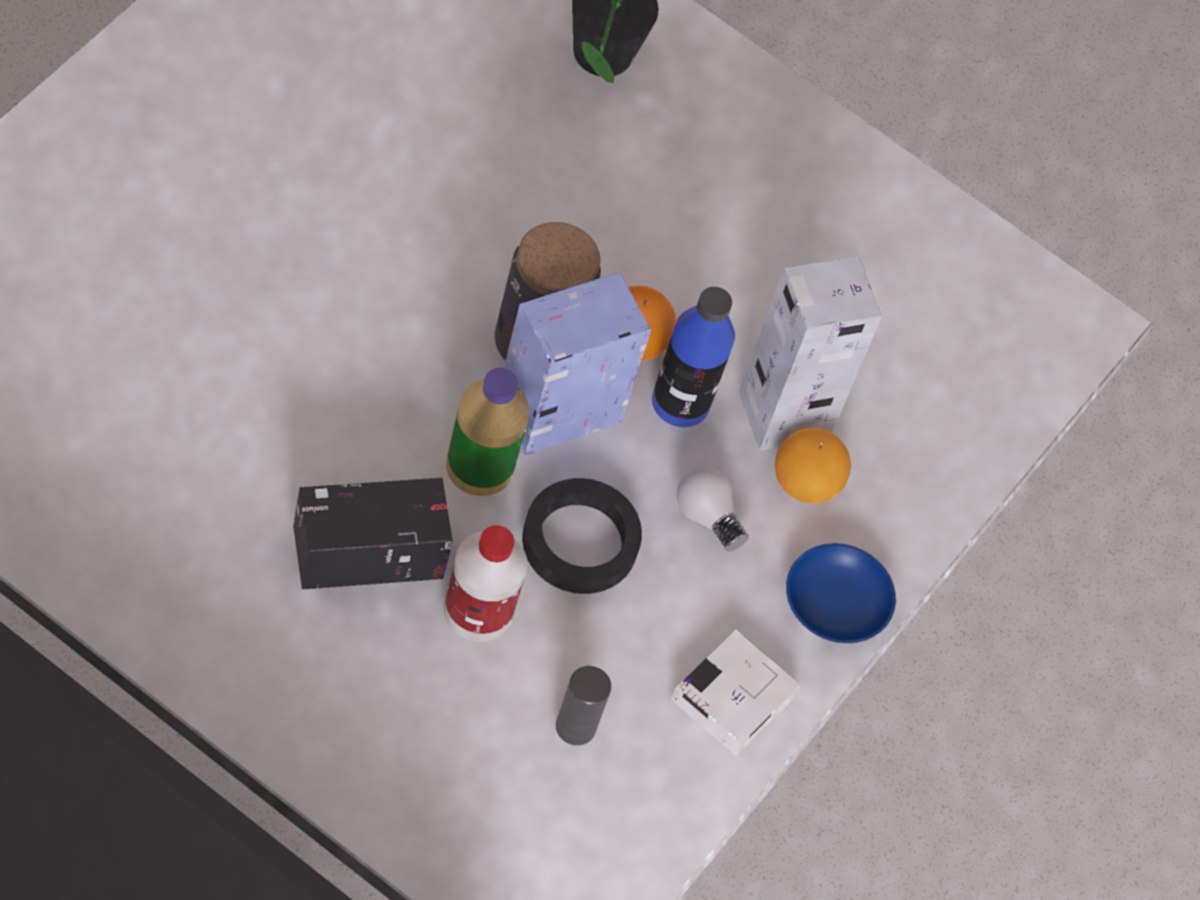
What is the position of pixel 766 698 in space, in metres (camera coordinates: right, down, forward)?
(0.147, 0.219, 2.967)

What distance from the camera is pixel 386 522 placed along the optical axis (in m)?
2.941

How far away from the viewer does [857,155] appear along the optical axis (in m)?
3.313

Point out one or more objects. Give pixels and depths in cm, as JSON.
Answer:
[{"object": "box", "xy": [577, 359], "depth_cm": 296.0}]

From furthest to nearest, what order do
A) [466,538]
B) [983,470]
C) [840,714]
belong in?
[840,714]
[983,470]
[466,538]

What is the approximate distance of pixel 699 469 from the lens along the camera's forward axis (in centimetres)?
305.3

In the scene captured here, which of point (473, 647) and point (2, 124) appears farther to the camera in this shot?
point (2, 124)

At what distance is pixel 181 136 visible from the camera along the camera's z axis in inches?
125.93

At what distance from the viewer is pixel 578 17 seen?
324.6 cm

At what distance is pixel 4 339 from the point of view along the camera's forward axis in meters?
3.058

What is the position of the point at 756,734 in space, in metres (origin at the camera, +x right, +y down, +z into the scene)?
(0.138, 0.251, 2.970)

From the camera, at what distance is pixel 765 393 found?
10.099ft

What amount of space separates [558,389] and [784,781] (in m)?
1.093

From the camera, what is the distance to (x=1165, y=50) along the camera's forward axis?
460.6 cm

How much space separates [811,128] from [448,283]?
417mm

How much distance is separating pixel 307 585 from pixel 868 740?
1.206 meters

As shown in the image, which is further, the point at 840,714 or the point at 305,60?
the point at 840,714

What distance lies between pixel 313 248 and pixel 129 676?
1.572ft
